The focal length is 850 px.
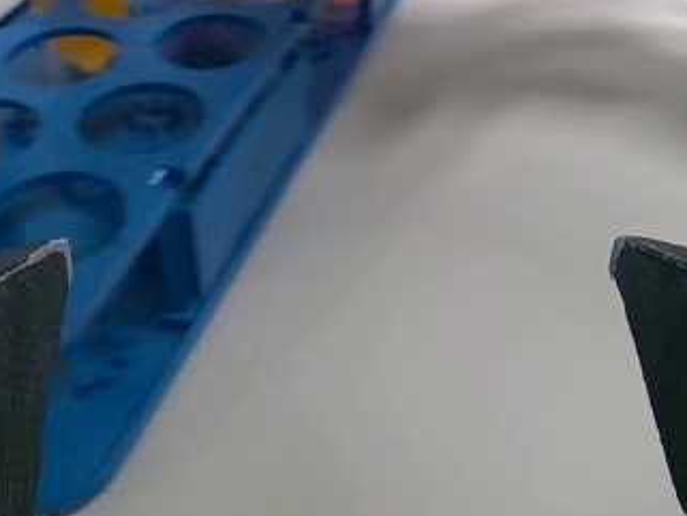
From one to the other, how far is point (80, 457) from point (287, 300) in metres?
0.061

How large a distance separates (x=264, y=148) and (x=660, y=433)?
5.16 inches

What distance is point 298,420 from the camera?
18.0 centimetres

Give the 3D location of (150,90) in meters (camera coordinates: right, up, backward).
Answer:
(-0.045, 0.039, -0.191)

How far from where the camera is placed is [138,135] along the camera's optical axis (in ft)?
0.618

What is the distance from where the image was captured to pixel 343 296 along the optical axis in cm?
20.6

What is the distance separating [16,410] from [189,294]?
0.106 meters

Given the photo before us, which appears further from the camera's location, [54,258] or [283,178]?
[283,178]

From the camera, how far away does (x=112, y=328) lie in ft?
0.622

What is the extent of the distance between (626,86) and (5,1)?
0.192 m

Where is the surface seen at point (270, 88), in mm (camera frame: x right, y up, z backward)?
(-18, 41, -204)

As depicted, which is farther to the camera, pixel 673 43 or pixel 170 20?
pixel 673 43

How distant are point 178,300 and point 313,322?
3.2 centimetres

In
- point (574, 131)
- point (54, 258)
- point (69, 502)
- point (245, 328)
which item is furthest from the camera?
point (574, 131)

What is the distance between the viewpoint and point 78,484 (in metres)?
0.162

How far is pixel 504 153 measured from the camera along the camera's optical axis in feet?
0.813

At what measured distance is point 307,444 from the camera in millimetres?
176

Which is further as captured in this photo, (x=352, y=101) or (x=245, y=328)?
(x=352, y=101)

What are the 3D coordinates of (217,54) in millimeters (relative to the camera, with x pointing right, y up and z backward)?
(-33, 53, -217)

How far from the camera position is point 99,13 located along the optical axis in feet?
0.707

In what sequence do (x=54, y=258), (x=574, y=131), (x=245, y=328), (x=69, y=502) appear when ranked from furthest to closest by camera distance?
(x=574, y=131), (x=245, y=328), (x=69, y=502), (x=54, y=258)

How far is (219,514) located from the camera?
0.536 feet
